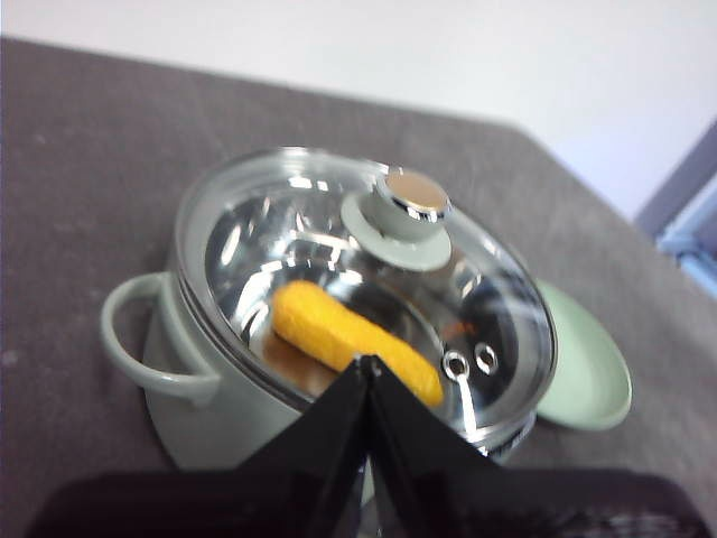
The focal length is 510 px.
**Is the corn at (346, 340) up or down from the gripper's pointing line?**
down

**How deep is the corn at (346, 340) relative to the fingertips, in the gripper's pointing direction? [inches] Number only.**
7.3

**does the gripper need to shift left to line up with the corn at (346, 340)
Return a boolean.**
True

